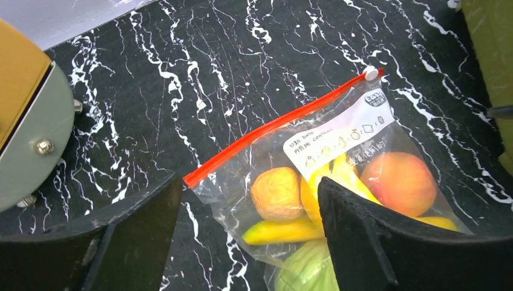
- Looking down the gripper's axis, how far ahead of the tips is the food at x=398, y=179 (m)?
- 0.058 m
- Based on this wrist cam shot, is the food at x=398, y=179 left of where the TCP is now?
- no
